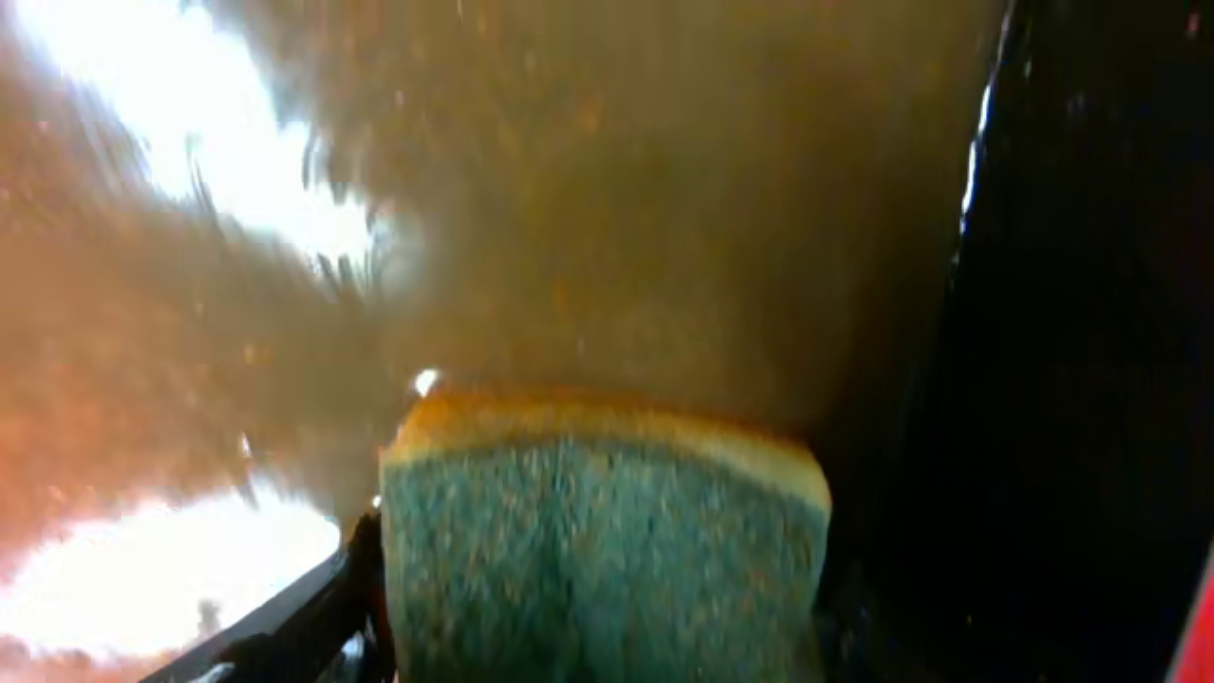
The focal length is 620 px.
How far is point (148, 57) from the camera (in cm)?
8.1
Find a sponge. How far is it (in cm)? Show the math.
Position in the image: (607, 551)
Edge pixels: (384, 536), (826, 536)
Span in pixels = 826 - 384 = 442 px
Actual span: about 5.9 cm
Depth = focal length * actual span / span in pixels = 620 * 5.9 / 442 = 8.3 cm
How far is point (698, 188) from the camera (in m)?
0.088
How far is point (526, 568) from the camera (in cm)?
8.1
